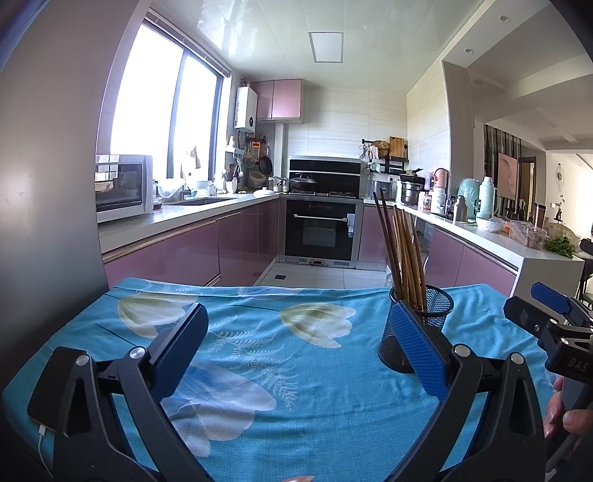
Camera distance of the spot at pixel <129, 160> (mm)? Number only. 657
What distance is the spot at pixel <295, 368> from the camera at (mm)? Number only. 259
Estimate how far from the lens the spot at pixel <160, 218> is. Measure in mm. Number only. 757
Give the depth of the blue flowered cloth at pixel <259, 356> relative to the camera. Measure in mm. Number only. 275
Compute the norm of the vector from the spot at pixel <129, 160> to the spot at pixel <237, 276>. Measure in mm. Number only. 1046
